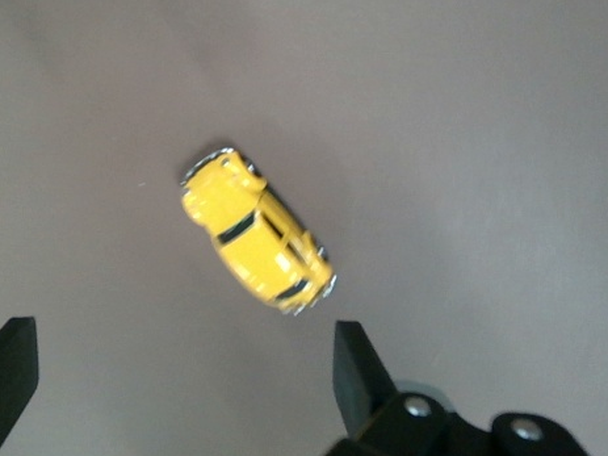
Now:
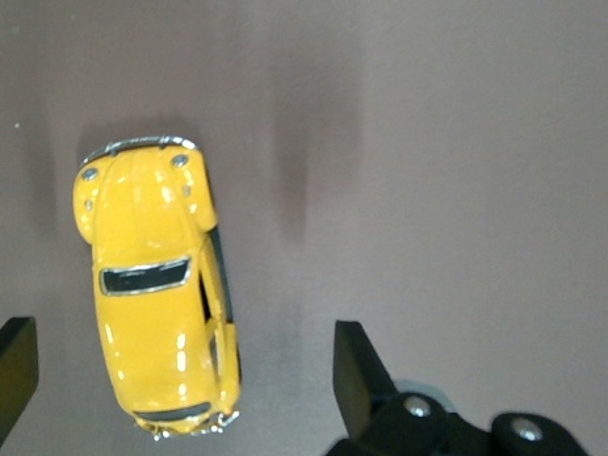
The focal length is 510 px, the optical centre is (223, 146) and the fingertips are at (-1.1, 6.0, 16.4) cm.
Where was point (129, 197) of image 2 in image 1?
[210, 193]
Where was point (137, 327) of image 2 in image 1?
[246, 256]
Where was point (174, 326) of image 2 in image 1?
[264, 247]
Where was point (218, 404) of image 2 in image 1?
[316, 277]
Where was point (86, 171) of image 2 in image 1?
[184, 191]
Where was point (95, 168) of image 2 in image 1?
[188, 187]
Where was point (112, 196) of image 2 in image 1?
[203, 196]
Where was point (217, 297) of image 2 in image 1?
[283, 221]
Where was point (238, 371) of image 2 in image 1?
[321, 254]
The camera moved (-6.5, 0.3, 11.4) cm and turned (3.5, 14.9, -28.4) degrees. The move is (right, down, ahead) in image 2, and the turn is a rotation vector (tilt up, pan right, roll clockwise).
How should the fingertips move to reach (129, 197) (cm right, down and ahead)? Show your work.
Match in image 1: (210, 193)
Lens distortion: small
Without the rotation = (210, 193) rotated by (-3.5, -14.9, 28.4) degrees = (48, 180)
Parallax in x = 48 - 129 = -81 px
Pixels from centre = 48 - 223 = -175 px
Depth = (focal length * move right - pixels from centre * move ahead) / parallax = (510 * (-6.5) - (-175) * 11.4) / (-81) = (-3315 - (-1995)) / (-81) = -1320 / (-81) = 16.3 cm
Right of the camera = (x - centre x) * depth / focal length = (129 - 223) * 16.3 / 510 = -3.0 cm
Down from the camera = (y - centre y) * depth / focal length = (197 - 146) * 16.3 / 510 = 1.6 cm
Offset = (right, down, depth) - fingertips = (-3.0, 1.6, 16.3) - (-1.1, 6.0, 16.4) = (-1.9, -4.4, -0.1) cm
Is that point where the fingertips would close? no
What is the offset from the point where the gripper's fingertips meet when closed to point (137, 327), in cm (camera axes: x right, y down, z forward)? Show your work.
Match in image 1: (246, 256)
Lens distortion: small
Without the rotation = (246, 256) rotated by (-3.5, -14.9, 28.4) degrees = (50, 257)
Parallax in x = 50 - 137 = -87 px
Pixels from centre = 50 - 223 = -173 px
Depth = (focal length * move right - pixels from centre * move ahead) / parallax = (510 * (-6.5) - (-173) * 11.4) / (-87) = (-3315 - (-1972.2)) / (-87) = -1342.8 / (-87) = 15.4 cm
Right of the camera = (x - centre x) * depth / focal length = (137 - 223) * 15.4 / 510 = -2.6 cm
Down from the camera = (y - centre y) * depth / focal length = (327 - 146) * 15.4 / 510 = 5.5 cm
Offset = (right, down, depth) - fingertips = (-2.6, 5.5, 15.4) - (-1.1, 6.0, 16.4) = (-1.5, -0.5, -1.0) cm
Is that point where the fingertips would close? yes
